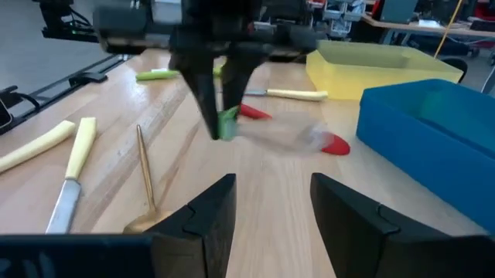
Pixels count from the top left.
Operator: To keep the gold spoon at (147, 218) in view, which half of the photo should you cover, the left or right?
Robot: right
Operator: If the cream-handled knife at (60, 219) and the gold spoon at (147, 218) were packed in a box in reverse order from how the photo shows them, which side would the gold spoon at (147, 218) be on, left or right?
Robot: left
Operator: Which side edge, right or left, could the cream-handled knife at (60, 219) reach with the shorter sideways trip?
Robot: left
